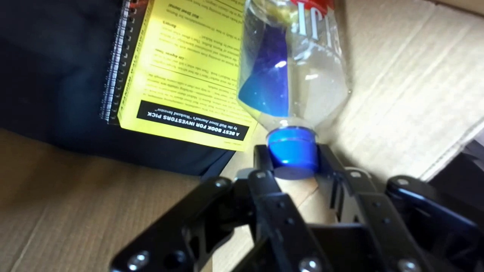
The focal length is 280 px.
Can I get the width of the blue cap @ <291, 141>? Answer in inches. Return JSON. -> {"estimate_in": 1.0}
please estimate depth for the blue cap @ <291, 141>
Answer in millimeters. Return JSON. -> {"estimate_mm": 152}
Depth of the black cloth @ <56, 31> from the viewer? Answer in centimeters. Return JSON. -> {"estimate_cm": 25.8}
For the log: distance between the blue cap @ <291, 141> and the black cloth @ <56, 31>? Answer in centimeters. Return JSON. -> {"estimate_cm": 24.8}
